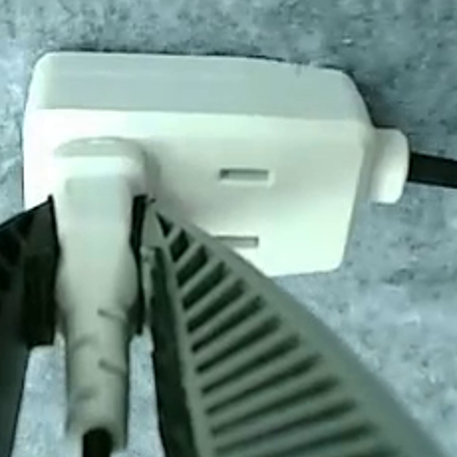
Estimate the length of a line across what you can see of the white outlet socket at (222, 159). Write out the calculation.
True size ≈ 5.9 cm
Opposite edges: (22, 126), (403, 189)
Apparent size = √((403 − 22)² + (189 − 126)²) = 386 px
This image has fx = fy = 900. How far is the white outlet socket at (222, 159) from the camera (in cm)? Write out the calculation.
Distance from the camera = focal length × true size / apparent size = 900 × 5.9 / 386 = 13.8 cm
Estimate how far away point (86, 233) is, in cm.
12.2
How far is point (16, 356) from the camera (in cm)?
10.6
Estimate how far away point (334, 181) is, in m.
0.132
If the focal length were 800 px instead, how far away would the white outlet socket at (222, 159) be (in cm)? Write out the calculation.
Distance from the camera = focal length × true size / apparent size = 800 × 5.9 / 386 = 12.2 cm
